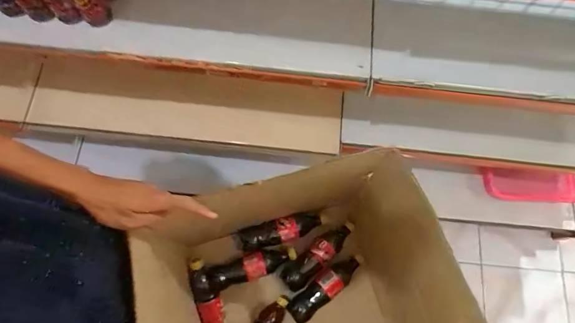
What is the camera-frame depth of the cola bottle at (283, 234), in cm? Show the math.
Edge pixels: (237, 243), (320, 220)
Actual size across the view ≈ 20.4 cm
Size in the image = sqrt((320 - 237)^2 + (243 - 220)^2) = 86 px
Focal length ≈ 380 px
Depth = focal length * actual size / size in the image = 380 * 20.4 / 86 = 90.1 cm
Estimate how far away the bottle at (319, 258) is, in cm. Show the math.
Edge pixels: (285, 285), (346, 225)
Actual size across the view ≈ 20.0 cm
Size in the image = sqrt((346 - 285)^2 + (285 - 225)^2) = 86 px
Depth = focal length * actual size / size in the image = 380 * 20.0 / 86 = 88.4 cm
